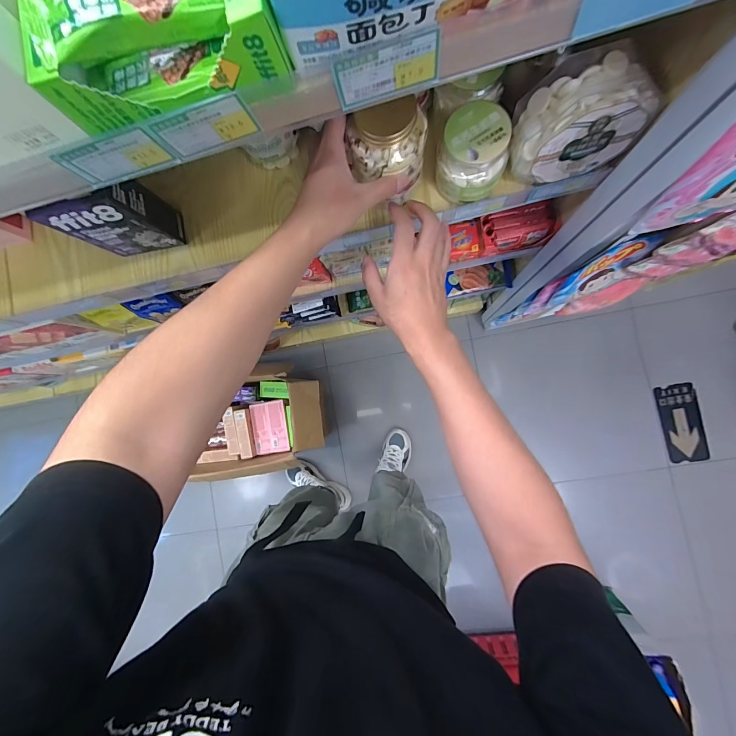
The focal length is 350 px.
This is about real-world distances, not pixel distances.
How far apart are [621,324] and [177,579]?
2.13m

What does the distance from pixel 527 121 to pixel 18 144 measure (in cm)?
45.4

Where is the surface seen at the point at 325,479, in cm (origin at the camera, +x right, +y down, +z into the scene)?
(-17.5, 45.8, 145.7)

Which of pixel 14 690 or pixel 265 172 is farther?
pixel 265 172

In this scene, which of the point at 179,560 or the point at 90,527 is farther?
the point at 179,560

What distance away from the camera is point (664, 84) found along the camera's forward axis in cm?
36.9

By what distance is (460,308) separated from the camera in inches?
51.06

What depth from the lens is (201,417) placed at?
0.28m

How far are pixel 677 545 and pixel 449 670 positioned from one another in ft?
5.14

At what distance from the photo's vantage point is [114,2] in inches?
8.21

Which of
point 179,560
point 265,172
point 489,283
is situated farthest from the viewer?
point 179,560

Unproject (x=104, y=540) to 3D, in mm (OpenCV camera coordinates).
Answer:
(-146, 96, 196)

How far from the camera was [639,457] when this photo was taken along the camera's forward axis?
145.0 centimetres

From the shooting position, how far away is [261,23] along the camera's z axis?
0.672 feet

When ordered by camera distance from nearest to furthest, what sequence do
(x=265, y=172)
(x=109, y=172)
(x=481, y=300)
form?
(x=109, y=172) → (x=265, y=172) → (x=481, y=300)

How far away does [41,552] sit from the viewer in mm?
178

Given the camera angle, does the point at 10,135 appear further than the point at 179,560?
No

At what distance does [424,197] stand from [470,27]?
0.856 feet

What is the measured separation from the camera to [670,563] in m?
1.35

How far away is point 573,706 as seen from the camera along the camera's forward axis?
0.747 ft

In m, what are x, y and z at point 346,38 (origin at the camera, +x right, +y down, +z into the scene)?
(-0.014, -0.206, 0.221)

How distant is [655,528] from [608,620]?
153.0 cm

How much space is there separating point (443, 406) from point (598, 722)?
0.25 m
